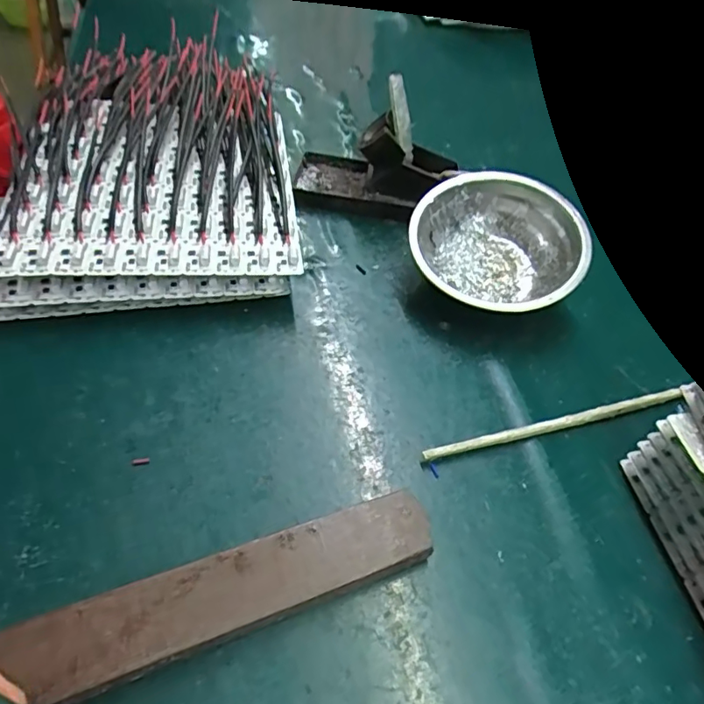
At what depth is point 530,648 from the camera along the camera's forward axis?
0.828ft

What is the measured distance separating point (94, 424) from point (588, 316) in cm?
35.0

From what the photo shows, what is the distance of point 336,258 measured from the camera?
1.397 feet

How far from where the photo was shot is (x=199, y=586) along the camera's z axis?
9.49 inches

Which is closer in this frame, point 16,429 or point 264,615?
point 264,615

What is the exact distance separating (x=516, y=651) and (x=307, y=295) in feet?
0.839

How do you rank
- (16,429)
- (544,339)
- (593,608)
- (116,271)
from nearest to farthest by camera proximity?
(593,608)
(16,429)
(116,271)
(544,339)

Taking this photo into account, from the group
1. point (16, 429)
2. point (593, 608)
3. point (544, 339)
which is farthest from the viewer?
point (544, 339)

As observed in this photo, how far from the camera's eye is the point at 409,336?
376mm

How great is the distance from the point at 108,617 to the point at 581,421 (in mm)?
279

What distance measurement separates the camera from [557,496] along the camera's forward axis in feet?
1.001

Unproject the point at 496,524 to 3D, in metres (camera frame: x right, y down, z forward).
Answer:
(0.079, 0.093, 0.291)

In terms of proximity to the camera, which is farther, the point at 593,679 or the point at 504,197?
the point at 504,197

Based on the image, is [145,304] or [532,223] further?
[532,223]

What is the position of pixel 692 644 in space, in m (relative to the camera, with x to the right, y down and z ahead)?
(0.165, 0.142, 0.261)

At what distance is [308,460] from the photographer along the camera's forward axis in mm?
306

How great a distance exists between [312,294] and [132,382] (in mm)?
138

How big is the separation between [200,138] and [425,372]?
27.4 centimetres

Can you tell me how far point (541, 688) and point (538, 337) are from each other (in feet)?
0.742

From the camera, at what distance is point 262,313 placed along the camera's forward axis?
37.6cm

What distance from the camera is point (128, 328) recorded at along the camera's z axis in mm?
355

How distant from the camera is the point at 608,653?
0.835 ft

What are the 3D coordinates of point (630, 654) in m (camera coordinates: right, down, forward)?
(0.132, 0.144, 0.255)
